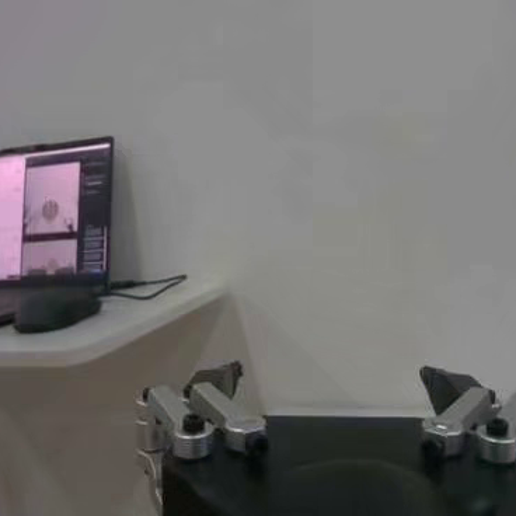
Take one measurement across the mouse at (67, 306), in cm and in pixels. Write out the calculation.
Actual span ~ 9.9 cm
Edges: (15, 317), (100, 300)
Span in the image = sqrt((100 - 15)**2 + (317 - 300)**2) = 87 px
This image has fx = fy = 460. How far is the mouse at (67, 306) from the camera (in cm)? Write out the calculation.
Distance = focal length * actual span / span in the image = 460 * 9.9 / 87 = 52.3 cm
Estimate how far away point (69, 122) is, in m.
0.80
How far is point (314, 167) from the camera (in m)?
0.70
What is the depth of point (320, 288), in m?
0.72
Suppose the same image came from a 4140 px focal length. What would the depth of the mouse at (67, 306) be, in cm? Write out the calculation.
Distance = focal length * actual span / span in the image = 4140 * 9.9 / 87 = 471.1 cm
